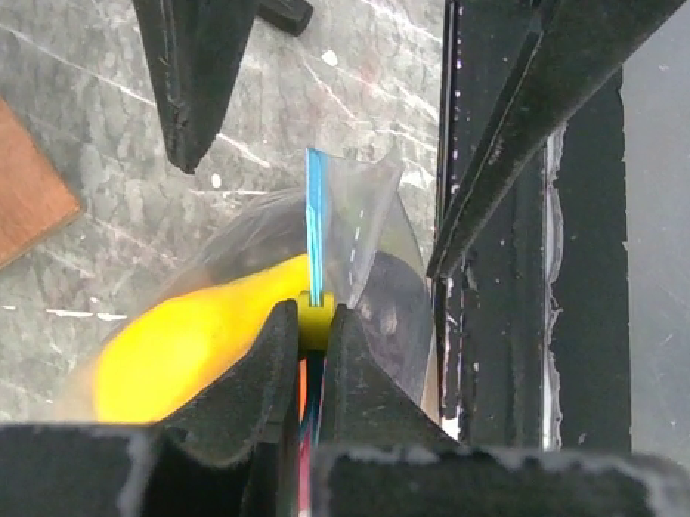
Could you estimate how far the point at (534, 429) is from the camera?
Approximately 37.5 centimeters
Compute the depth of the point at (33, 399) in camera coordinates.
Approximately 34.5 centimeters
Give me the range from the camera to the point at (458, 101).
Approximately 40.4 centimeters
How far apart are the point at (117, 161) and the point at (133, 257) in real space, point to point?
Approximately 5.8 centimeters
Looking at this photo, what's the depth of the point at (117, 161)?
Approximately 37.1 centimeters
